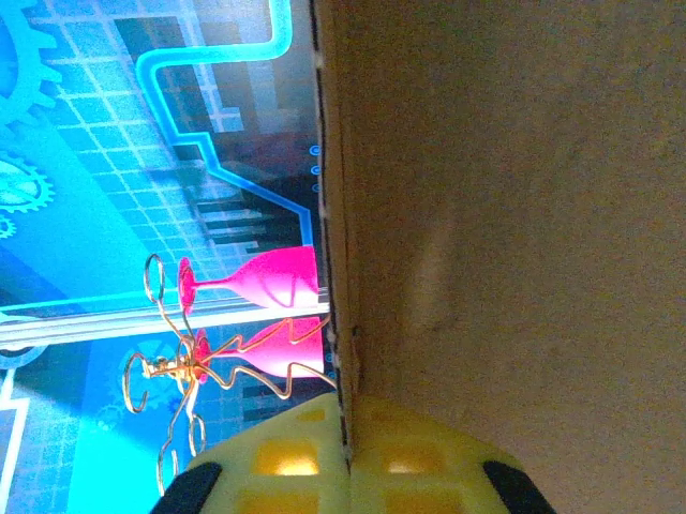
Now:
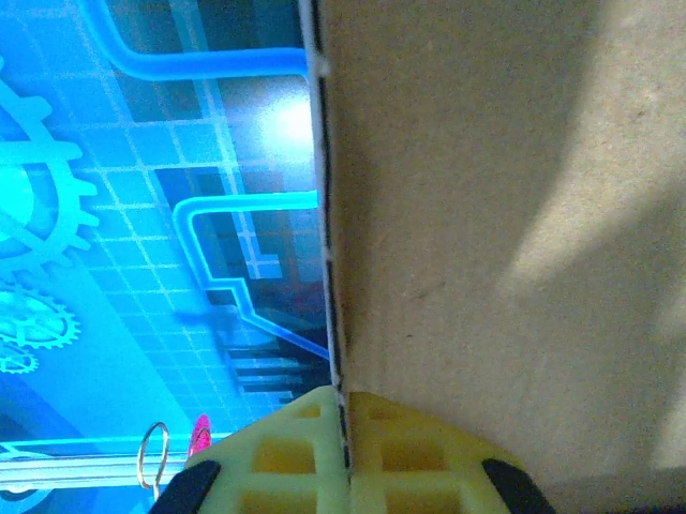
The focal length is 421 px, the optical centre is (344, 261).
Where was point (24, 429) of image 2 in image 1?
[10, 294]
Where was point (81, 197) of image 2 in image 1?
[41, 50]
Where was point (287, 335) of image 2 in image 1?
[251, 187]
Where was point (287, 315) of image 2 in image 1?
[250, 167]
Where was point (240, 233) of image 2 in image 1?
[203, 87]
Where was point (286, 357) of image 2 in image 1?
[251, 208]
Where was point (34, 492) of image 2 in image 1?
[31, 348]
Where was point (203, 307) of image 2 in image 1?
[171, 163]
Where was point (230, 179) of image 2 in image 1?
[190, 30]
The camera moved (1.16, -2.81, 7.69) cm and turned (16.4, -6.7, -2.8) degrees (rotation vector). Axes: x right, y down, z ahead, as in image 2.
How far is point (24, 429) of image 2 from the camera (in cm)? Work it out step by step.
Match in image 1: (10, 294)
Lens distortion: small
Without the rotation = (10, 294) rotated by (-16.4, 6.7, 2.8) degrees = (64, 398)
Disparity in x = 64 - 24 = 40 px
Pixels from centre = 64 - 344 = -280 px
Depth = (focal length × move right - pixels from centre × move ahead) / disparity = (421 × 1.16 - (-280) × 7.69) / 40 = (488.36 - (-2153.2)) / 40 = 2641.56 / 40 = 66.0 cm
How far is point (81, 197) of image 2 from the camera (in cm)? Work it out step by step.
Match in image 1: (41, 50)
Lens distortion: small
Without the rotation = (41, 50) rotated by (-16.4, 6.7, 2.8) degrees = (139, 183)
Disparity in x = 139 - 81 = 58 px
Pixels from centre = 139 - 344 = -205 px
Depth = (focal length × move right - pixels from centre × move ahead) / disparity = (421 × 1.16 - (-205) × 7.69) / 58 = (488.36 - (-1576.45)) / 58 = 2064.81 / 58 = 35.6 cm
